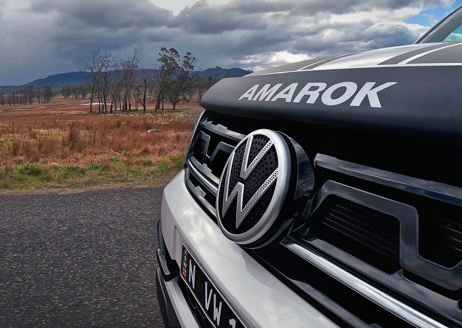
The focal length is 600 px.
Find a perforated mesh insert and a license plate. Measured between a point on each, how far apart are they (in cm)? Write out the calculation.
Perforated mesh insert: pixel (250, 185), depth ~ 101.6 cm
License plate: pixel (207, 294), depth ~ 110.4 cm
Gap in the image plane ~ 21.8 cm
Depth gap = 110.4 - 101.6 = 8.8 cm
Distance = sqrt(gap in the image plane**2 + depth gap**2) = sqrt(21.8**2 + 8.8**2) = 23.5 cm
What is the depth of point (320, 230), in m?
0.97
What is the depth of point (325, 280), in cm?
91.8
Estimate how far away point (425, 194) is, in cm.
82.4
